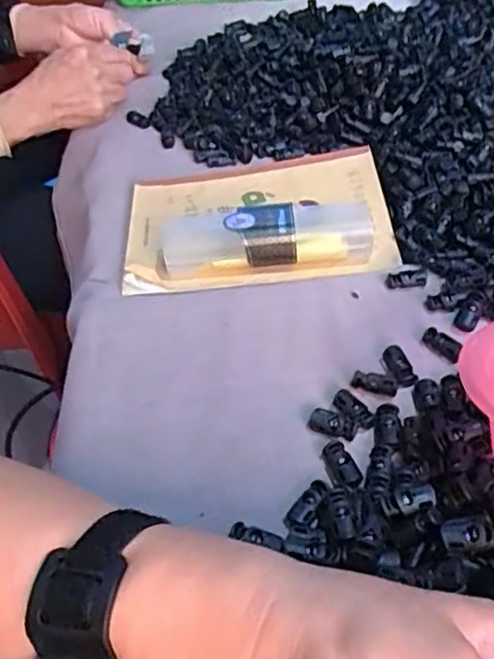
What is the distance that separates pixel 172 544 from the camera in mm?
272

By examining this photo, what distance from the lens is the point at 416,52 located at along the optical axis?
2.103ft

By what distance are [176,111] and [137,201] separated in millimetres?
161

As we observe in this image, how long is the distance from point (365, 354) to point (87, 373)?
0.597 feet

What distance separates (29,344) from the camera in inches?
29.00

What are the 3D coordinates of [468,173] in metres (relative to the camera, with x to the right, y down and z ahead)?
(0.183, -0.129, 0.530)

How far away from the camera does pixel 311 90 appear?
2.136 ft

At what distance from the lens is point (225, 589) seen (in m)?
0.250

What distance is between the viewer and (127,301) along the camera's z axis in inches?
19.10

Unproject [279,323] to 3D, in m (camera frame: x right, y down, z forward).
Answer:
(0.023, -0.004, 0.449)

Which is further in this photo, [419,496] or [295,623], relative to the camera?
[419,496]

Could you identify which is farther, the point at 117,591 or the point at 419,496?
the point at 419,496

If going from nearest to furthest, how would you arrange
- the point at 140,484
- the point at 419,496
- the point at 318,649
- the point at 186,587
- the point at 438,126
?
the point at 318,649, the point at 186,587, the point at 419,496, the point at 140,484, the point at 438,126

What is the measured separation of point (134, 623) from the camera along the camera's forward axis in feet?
0.850

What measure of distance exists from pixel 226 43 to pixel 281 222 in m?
0.394

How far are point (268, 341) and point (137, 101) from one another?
15.31 inches

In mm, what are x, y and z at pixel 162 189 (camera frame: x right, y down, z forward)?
(-75, -125, 582)

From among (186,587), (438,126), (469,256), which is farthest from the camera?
(438,126)

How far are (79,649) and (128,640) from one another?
20 mm

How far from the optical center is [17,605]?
0.272 meters

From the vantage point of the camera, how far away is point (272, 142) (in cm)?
62.8

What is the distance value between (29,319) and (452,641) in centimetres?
60.5

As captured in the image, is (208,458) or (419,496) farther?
(208,458)
